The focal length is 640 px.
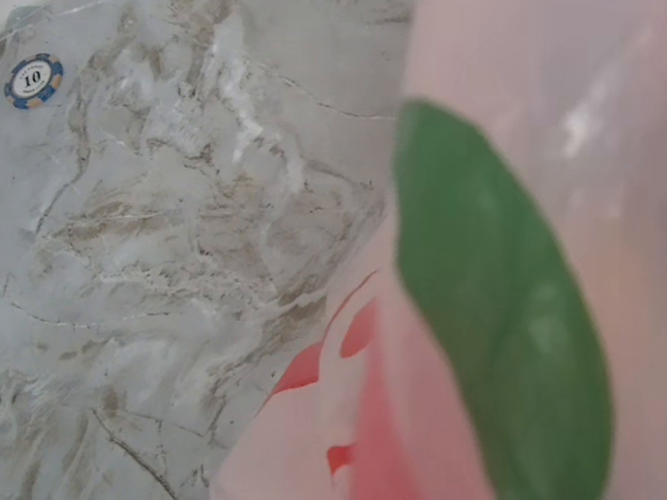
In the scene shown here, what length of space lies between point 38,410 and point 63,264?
3.11 inches

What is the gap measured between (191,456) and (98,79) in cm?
25.3

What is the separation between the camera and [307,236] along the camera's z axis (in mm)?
356

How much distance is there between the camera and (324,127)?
38.1 cm

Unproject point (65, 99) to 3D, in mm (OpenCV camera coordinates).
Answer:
(-163, -87, 471)

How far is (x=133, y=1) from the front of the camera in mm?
489

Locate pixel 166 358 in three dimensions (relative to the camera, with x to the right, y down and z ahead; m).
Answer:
(-0.082, 0.055, 0.358)

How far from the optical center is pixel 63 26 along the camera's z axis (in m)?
0.50

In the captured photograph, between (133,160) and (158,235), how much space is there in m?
0.06

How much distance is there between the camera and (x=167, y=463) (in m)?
0.33

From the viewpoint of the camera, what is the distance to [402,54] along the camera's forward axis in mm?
383

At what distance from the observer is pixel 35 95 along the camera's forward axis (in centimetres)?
48.0

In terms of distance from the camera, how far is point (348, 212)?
0.35 m

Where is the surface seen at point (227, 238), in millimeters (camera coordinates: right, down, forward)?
(-53, -4, 375)

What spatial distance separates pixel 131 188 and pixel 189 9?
126 mm

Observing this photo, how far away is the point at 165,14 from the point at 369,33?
5.88 inches

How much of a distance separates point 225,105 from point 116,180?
7.7 cm

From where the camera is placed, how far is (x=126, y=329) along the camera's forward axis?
376mm
